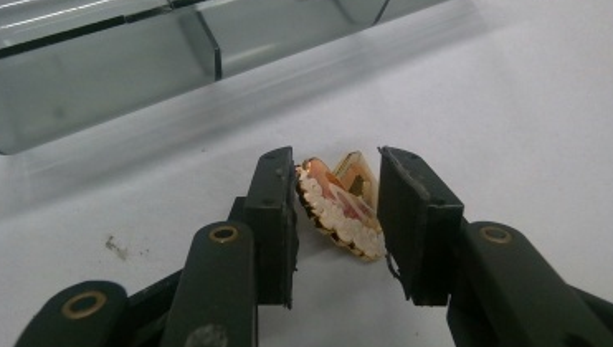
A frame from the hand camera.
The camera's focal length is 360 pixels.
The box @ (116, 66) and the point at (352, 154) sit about 67 millimetres from each other.
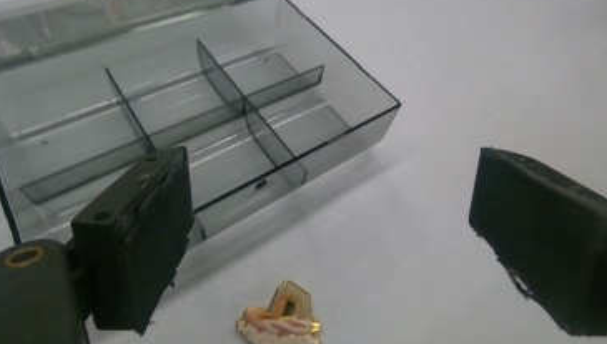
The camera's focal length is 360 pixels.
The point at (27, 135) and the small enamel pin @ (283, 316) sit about 175 millimetres from each other.
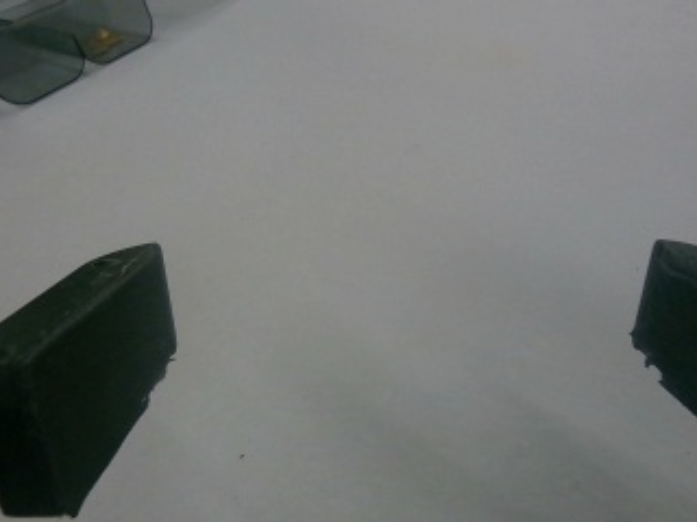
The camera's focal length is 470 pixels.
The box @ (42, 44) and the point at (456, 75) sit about 258 millimetres from each other.
